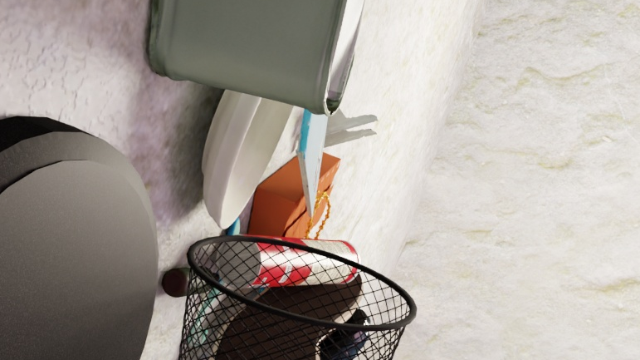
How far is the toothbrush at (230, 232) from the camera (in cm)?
75.1
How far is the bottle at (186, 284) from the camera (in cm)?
67.8
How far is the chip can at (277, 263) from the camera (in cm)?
79.0
